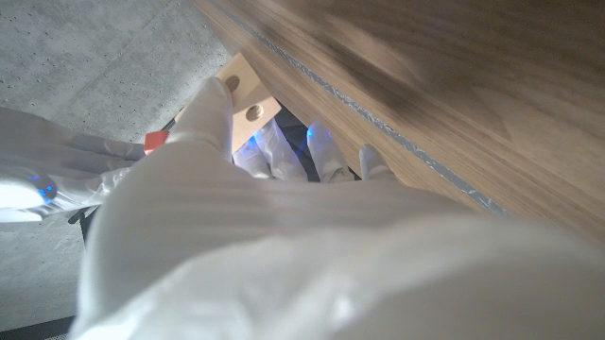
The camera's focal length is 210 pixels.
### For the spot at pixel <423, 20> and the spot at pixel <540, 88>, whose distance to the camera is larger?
The spot at pixel <423, 20> is farther.

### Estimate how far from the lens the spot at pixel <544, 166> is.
12.2 cm from the camera.

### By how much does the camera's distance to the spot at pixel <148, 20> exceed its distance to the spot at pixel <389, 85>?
The spot at pixel <148, 20> sits 42.8 cm further back.

